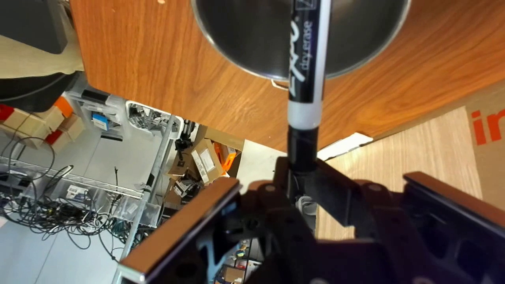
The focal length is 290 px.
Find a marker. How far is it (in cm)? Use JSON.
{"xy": [304, 144], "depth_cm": 15.0}
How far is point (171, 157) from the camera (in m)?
2.169
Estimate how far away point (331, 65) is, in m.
0.168
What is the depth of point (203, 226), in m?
0.097
